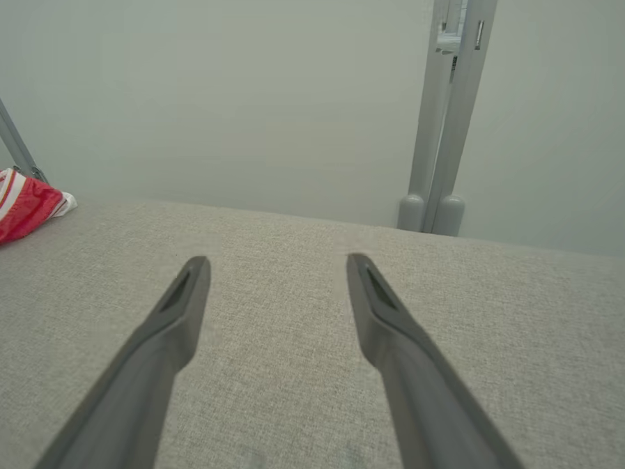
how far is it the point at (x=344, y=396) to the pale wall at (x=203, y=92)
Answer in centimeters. 55.3 centimeters
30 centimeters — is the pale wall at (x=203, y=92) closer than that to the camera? nope
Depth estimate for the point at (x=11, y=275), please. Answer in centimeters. 27.5 centimeters
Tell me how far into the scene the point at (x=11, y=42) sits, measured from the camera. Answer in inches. 23.9 inches
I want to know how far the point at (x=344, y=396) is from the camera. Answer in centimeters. 19.0 centimeters
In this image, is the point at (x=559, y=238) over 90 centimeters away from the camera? nope
